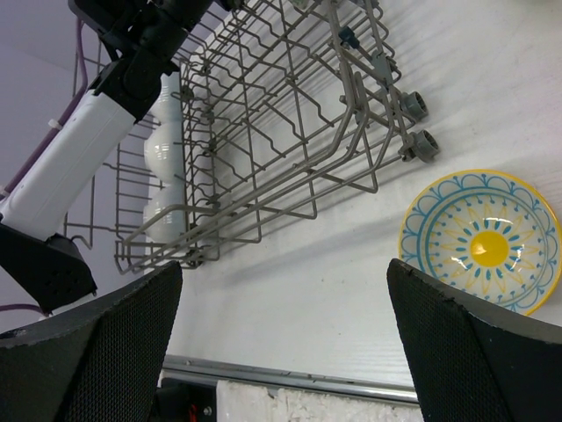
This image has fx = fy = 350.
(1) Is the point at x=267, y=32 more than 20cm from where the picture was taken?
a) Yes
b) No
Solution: a
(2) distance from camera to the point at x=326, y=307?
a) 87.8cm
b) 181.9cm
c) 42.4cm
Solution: c
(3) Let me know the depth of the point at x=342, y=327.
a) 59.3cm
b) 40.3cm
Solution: b
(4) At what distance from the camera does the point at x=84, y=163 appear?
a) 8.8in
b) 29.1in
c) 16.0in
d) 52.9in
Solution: c
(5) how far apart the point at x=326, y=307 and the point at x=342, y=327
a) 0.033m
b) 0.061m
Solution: a
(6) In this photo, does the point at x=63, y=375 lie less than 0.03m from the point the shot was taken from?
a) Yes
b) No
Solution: b
